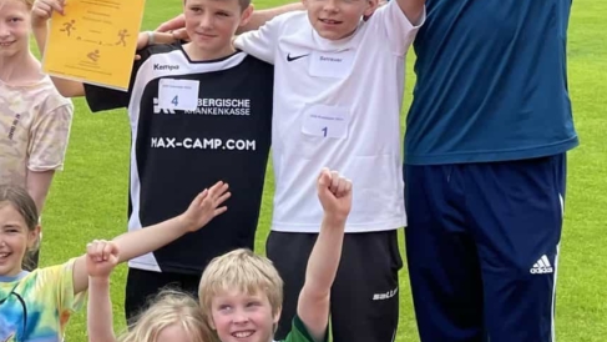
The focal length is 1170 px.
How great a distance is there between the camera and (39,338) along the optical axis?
4.02 metres

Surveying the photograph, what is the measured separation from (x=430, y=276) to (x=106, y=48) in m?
1.42

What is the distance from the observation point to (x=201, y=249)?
4318 mm

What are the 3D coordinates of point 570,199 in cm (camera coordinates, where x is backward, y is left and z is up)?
(-881, -191, -20)

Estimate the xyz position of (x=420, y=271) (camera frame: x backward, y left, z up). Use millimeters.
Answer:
(-4071, -392, -340)

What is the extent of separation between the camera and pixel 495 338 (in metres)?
3.92

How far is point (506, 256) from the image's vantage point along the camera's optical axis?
3852 millimetres

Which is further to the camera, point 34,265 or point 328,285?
point 34,265

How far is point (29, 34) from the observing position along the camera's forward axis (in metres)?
4.58

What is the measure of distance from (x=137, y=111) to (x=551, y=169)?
150cm

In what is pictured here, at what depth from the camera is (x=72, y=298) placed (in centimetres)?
407

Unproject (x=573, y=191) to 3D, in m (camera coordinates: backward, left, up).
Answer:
(-9.05, -1.99, -0.15)

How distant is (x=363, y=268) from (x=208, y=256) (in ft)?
2.07

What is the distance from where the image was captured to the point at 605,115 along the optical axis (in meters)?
11.7

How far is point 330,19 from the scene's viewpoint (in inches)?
156

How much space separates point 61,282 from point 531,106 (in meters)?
1.68

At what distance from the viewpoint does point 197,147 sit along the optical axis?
169 inches

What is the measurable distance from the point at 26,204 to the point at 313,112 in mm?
1049

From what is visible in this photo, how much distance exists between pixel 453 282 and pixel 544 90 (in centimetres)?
71
